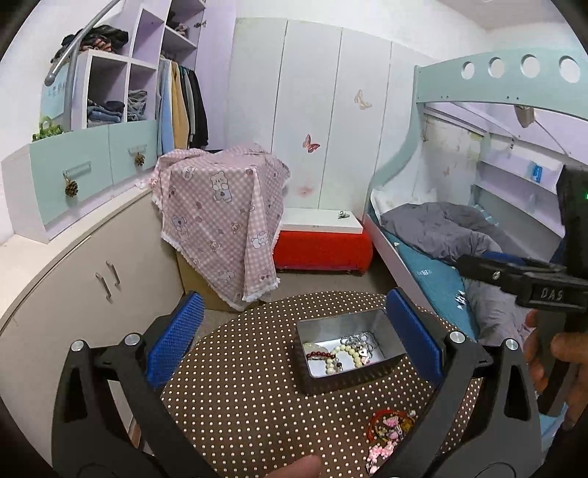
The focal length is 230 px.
Input: how far away is pixel [366, 371] from the camera in this shot
Round it.
Output: 24 cm
Input: I'd like the distance from the camera to pixel [392, 255]. Round it.
Output: 123 cm
Input: Is it pixel [428, 214] or pixel [250, 289] that's farther from the camera?
Output: pixel [428, 214]
Input: For pixel [106, 189] and pixel [479, 271], how much farther from the camera is the first? Round it.
Output: 49 cm
Input: In this picture, how far from the camera is pixel [202, 346]? Round it.
Output: 30 cm
Input: How distant is pixel [366, 371] from pixel [250, 289]? Round it.
Output: 78 cm
